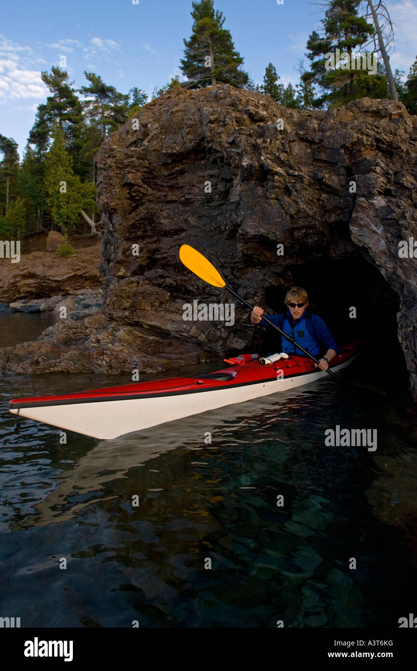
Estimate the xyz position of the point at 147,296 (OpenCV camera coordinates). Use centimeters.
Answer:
(-159, -102, 1042)

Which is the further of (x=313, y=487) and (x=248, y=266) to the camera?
(x=248, y=266)

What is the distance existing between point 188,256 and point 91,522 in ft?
16.2

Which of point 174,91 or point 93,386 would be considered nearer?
point 93,386

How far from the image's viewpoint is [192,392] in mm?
5395

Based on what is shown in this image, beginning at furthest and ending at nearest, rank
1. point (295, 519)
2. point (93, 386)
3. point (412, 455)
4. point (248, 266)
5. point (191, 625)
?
point (248, 266), point (93, 386), point (412, 455), point (295, 519), point (191, 625)

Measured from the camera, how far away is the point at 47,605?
2340 millimetres

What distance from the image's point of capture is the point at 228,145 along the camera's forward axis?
28.7 feet

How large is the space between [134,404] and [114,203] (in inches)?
280

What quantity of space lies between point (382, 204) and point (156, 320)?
5.75m

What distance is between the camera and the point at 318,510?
10.9ft

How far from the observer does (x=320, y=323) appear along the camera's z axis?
23.7 feet

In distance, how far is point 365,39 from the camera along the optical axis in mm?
20766

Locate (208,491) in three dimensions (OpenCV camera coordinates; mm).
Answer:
(-2, 1430, 3648)

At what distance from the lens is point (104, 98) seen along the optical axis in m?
39.9

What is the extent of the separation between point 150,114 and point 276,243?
16.9ft

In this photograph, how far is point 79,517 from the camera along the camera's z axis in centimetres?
320

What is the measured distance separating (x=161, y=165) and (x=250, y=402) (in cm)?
673

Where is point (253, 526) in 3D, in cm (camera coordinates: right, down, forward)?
(35, 149, 311)

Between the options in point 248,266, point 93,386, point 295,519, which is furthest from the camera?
point 248,266

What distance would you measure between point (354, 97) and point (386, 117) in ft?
48.3

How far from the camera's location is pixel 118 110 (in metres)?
38.2

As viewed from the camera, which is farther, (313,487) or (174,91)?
(174,91)
